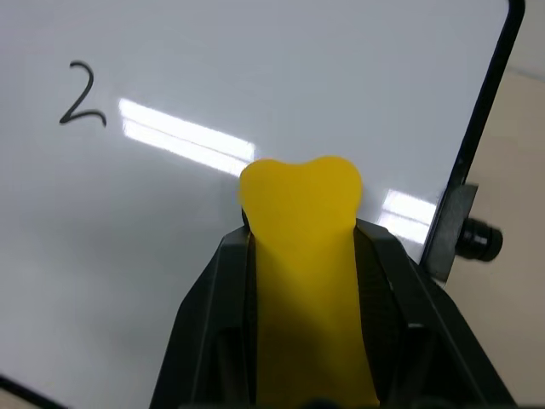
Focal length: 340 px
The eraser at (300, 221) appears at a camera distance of 93 millimeters.
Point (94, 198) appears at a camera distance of 123 millimeters.
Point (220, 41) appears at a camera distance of 125 millimeters.
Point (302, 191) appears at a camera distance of 95 millimeters.
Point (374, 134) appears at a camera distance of 118 millimeters.
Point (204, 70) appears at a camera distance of 125 millimeters.
